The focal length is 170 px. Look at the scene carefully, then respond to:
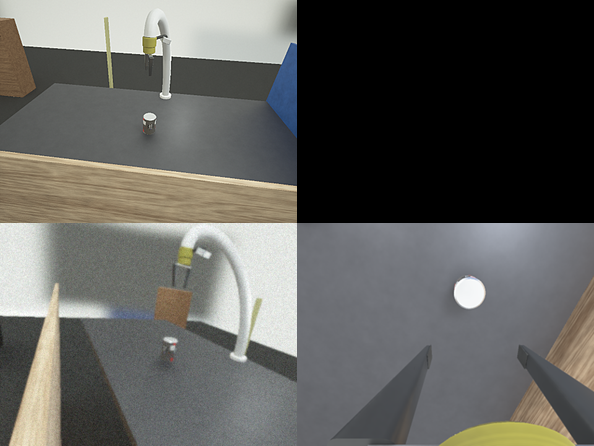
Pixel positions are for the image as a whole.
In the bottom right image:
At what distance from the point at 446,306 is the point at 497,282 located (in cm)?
16.7

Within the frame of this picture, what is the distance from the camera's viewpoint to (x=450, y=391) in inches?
25.18

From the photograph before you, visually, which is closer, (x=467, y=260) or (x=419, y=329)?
(x=467, y=260)

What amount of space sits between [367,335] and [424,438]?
1.692 ft

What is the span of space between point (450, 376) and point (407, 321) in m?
0.25

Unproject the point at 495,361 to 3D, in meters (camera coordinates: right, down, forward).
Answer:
(0.177, 0.095, 0.579)

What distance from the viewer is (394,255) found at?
1.546ft

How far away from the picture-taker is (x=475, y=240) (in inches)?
17.43

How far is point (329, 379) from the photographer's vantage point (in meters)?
0.65

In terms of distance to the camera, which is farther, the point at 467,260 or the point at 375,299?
the point at 375,299

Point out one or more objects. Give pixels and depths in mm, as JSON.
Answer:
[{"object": "can", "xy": [469, 292], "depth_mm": 388}]

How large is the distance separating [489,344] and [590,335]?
40.2 cm

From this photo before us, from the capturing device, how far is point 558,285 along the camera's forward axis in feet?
1.55

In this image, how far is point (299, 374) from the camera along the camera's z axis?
644 millimetres

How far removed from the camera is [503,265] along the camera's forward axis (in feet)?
1.51

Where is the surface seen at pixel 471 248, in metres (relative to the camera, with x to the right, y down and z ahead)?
(0.073, -0.234, 0.450)

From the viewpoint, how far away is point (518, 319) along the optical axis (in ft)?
1.70
